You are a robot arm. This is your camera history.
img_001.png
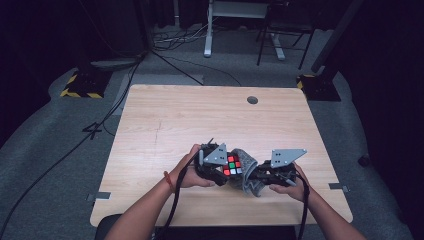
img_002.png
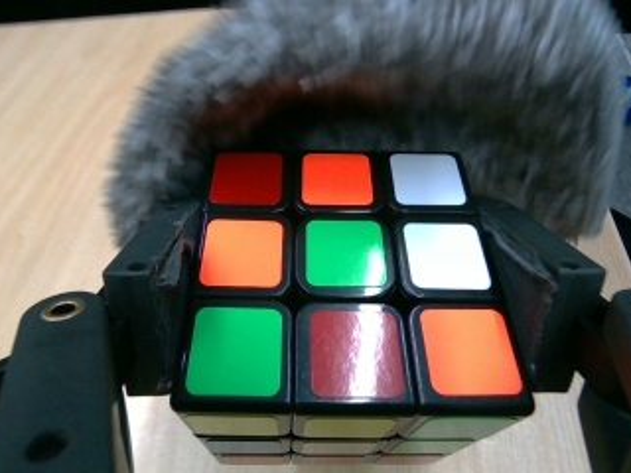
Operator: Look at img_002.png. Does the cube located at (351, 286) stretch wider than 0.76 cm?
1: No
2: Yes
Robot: 2
